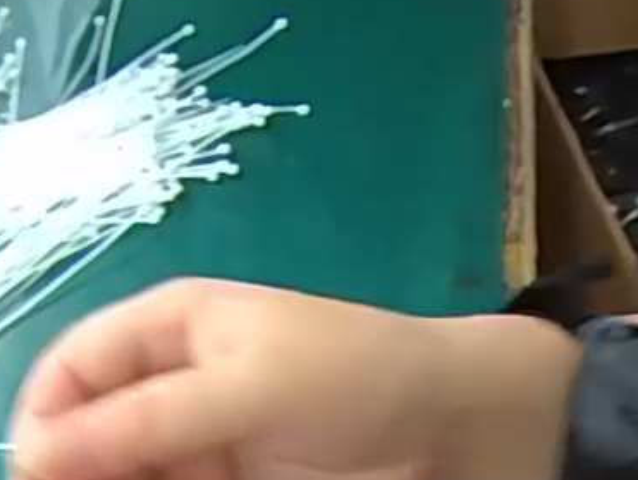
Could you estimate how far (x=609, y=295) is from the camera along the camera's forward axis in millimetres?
1048

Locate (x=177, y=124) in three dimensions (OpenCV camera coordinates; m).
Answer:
(-0.068, -0.055, 0.505)

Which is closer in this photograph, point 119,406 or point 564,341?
point 119,406

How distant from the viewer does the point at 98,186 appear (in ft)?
1.562

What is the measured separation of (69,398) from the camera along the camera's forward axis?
0.267 metres

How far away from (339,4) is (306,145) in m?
0.191

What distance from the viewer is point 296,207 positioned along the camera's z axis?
18.81 inches

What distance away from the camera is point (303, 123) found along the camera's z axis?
20.09 inches

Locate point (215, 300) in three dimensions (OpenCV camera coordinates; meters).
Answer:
(-0.028, 0.016, 0.287)

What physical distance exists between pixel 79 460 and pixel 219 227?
9.23 inches

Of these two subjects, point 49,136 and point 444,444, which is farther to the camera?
point 49,136

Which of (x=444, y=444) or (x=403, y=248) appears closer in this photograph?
(x=444, y=444)

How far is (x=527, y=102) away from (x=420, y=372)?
0.269m

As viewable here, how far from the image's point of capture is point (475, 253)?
447 mm

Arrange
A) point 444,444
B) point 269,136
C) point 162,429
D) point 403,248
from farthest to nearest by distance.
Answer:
point 269,136, point 403,248, point 444,444, point 162,429

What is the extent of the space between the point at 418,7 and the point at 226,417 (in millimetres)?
430

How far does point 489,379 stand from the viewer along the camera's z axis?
0.291m

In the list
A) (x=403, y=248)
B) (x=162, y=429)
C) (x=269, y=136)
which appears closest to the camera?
(x=162, y=429)

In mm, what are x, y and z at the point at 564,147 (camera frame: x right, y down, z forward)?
(280, -106, 1232)

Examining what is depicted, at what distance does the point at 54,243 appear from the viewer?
0.462 meters

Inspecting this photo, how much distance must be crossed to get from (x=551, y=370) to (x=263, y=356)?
0.282 ft

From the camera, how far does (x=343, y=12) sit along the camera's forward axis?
0.660 m
